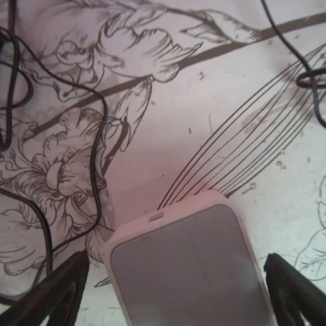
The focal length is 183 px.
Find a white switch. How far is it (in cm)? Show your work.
Pixel: (185, 268)
Opposite edges: (119, 303), (253, 253)
Size in pixels = sqrt((253 - 119)^2 + (303 - 253)^2) = 143 px
Actual size ≈ 6.8 cm
Distance = focal length * actual size / size in pixels = 183 * 6.8 / 143 = 8.7 cm
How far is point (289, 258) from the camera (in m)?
0.110
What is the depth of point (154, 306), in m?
0.088
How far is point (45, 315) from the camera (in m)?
0.066
